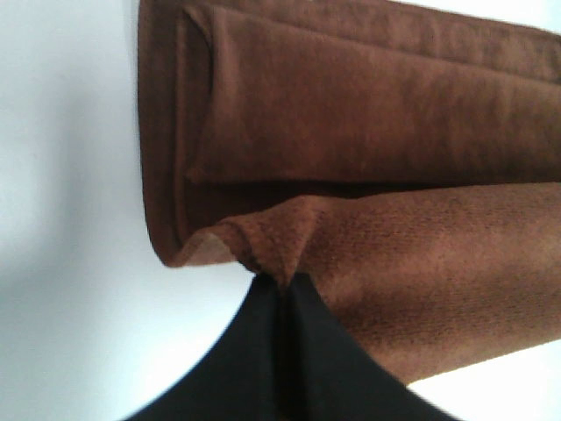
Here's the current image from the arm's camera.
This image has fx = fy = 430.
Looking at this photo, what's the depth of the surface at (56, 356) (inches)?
around 6.8 in
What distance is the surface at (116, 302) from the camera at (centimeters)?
around 18.3 cm
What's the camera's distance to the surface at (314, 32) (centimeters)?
around 21.5 cm
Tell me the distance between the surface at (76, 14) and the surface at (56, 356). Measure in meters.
around 0.135 m
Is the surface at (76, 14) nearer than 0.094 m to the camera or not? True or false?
false
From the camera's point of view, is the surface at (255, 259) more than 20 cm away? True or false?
false
